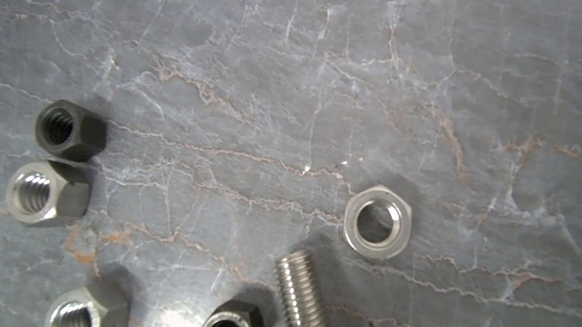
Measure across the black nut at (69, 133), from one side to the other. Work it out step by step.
Real span ~ 2.1 cm
Opposite edges: (59, 157), (82, 107)
Apparent span = sqrt((82 - 59)**2 + (157 - 107)**2) = 55 px
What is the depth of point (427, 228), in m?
0.10
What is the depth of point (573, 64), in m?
0.10
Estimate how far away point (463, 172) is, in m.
0.10
